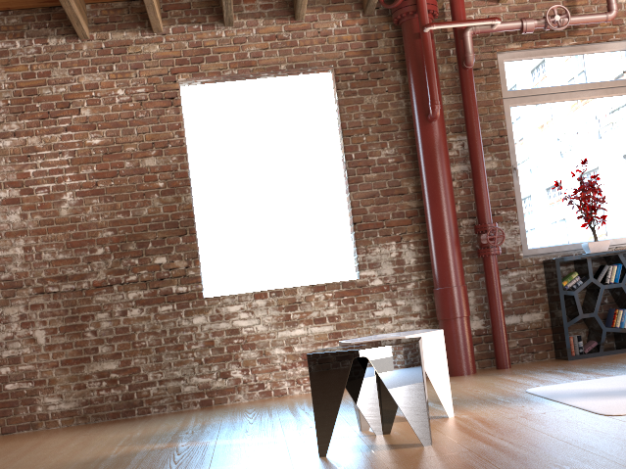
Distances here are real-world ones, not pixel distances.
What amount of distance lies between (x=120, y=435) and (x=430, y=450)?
2.80 meters

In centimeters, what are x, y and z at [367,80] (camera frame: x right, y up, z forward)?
(46, 129, 733)

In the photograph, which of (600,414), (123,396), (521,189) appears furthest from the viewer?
(521,189)

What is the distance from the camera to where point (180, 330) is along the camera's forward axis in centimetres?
702

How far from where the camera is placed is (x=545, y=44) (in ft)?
24.5

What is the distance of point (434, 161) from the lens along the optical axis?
6.98 m

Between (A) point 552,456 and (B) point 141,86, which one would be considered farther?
(B) point 141,86

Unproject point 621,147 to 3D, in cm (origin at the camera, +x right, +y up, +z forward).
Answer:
(271, 77, 753)

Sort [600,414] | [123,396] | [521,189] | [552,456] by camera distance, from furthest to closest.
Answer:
[521,189] > [123,396] > [600,414] > [552,456]

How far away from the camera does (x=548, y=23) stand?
6983 mm

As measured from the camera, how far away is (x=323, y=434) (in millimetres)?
4001

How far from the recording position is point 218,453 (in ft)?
14.8

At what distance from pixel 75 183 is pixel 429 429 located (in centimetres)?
418

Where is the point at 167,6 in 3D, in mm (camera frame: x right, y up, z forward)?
(-1203, 1873, 7256)

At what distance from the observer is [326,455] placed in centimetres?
402

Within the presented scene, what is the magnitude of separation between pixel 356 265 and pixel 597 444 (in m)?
3.96

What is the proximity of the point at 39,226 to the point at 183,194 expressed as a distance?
1.16m

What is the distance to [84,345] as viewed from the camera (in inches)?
274

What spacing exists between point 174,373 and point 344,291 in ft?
5.01

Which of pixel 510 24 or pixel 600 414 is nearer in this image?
pixel 600 414

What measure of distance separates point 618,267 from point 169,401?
12.6 feet

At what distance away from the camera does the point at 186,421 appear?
6172 millimetres

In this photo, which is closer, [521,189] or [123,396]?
[123,396]
